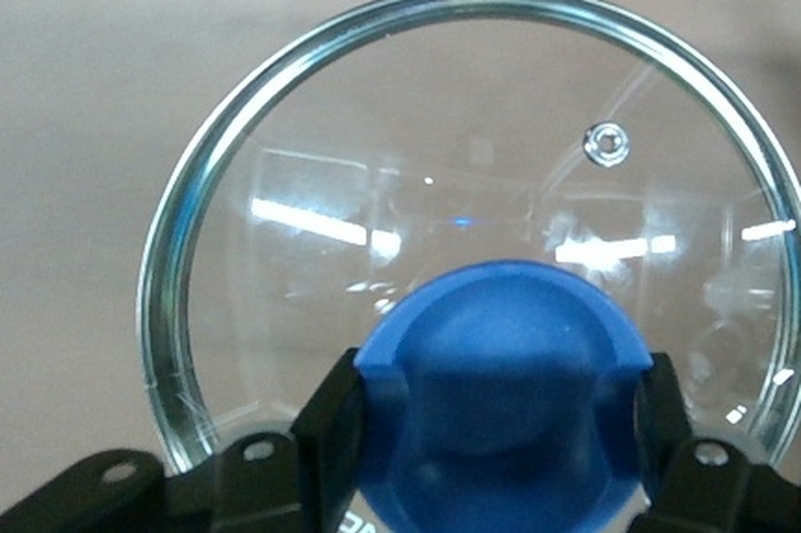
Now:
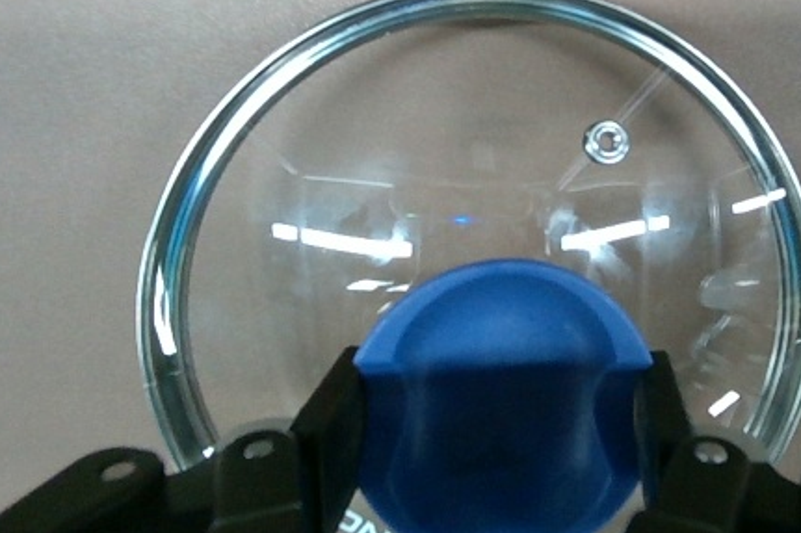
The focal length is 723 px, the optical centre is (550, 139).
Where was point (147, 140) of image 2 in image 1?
out of view
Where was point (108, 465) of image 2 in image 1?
on the gripper
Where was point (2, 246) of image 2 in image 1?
out of view
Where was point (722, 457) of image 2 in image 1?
on the gripper
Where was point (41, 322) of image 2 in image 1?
out of view
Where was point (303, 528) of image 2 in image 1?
on the gripper
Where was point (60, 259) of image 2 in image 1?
out of view
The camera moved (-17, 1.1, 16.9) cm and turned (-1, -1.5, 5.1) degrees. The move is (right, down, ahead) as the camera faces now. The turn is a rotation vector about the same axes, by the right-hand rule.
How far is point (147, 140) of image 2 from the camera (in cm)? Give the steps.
Same point in image 1: out of view, so can't triangulate
Depth: about 21.3 cm
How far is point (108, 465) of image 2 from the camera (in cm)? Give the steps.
Same point in image 1: it moves with the camera, so can't triangulate
Depth: about 10.5 cm
